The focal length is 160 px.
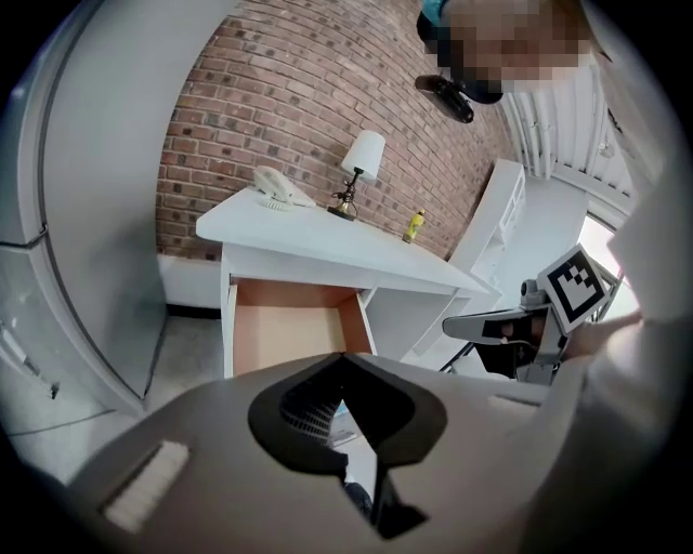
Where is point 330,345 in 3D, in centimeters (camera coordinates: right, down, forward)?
(-3.1, 19.2, 40.5)

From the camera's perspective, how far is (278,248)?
0.608 ft

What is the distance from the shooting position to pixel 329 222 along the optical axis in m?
0.456

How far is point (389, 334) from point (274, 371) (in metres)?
0.974

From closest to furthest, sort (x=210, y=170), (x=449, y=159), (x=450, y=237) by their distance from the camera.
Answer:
(x=210, y=170)
(x=449, y=159)
(x=450, y=237)

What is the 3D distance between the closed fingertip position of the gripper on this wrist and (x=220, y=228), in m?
0.181

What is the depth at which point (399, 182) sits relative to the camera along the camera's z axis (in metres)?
0.870

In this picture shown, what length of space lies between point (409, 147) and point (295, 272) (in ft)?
3.287

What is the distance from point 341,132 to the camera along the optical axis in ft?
1.981

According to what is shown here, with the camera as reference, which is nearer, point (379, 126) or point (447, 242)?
point (379, 126)

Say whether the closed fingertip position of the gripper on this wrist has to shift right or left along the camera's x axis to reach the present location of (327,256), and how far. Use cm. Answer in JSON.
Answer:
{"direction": "left", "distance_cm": 2.9}

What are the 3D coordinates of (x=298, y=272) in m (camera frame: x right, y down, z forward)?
(-0.078, -0.002, 0.278)

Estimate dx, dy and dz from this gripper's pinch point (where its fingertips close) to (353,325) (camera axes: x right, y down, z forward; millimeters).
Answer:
(20, 82, 299)

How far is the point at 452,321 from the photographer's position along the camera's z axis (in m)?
0.175

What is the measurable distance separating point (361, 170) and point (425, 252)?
619mm

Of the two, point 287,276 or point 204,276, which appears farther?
point 204,276

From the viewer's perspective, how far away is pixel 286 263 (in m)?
0.255

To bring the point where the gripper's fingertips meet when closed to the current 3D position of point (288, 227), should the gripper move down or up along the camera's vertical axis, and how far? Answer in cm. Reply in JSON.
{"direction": "up", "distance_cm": 12.8}

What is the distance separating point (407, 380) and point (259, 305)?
37.6cm

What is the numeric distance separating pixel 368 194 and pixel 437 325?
3.198ft

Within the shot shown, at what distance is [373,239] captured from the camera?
49.3cm

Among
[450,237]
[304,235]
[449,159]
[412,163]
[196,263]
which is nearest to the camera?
[304,235]

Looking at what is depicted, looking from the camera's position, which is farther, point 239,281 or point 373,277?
point 373,277

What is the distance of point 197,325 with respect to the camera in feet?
2.263

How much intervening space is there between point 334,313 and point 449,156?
4.380 ft

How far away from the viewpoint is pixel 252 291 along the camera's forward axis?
0.989 ft

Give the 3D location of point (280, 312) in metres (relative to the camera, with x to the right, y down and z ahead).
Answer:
(-0.156, 0.099, 0.389)
